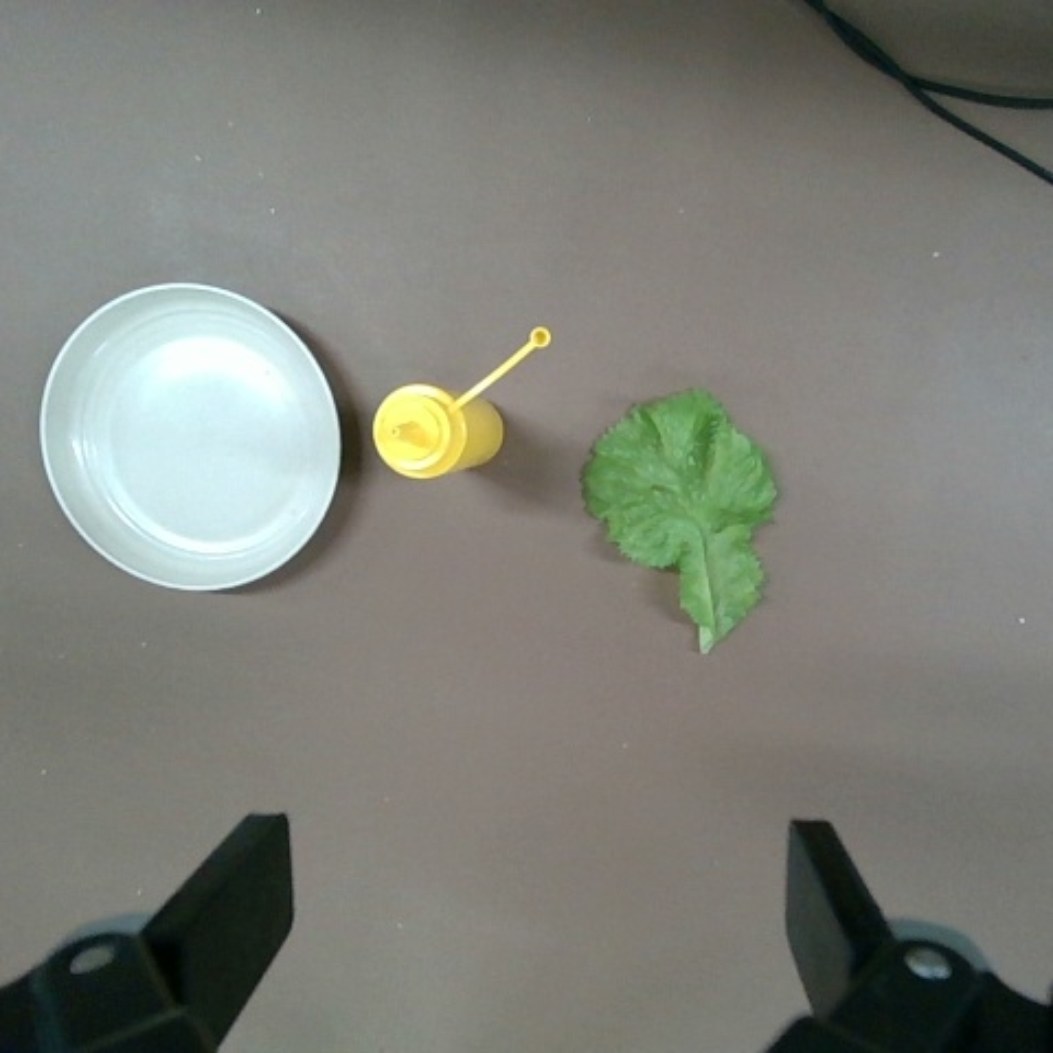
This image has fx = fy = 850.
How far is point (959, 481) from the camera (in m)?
0.560
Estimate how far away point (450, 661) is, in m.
0.585
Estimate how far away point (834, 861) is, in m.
0.130
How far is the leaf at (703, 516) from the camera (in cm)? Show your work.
Actual span ≈ 14.1 cm
Edge pixels: (622, 420), (761, 585)
Span in the image = √((761 - 622)² + (585 - 420)²) = 216 px
Depth = focal length × actual span / span in the image = 850 × 14.1 / 216 = 55.5 cm
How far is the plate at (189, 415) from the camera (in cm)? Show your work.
Actual span ≈ 19.8 cm
Edge pixels: (189, 286), (189, 589)
Span in the image = 589 - 286 = 303 px
Depth = focal length × actual span / span in the image = 850 × 19.8 / 303 = 55.5 cm
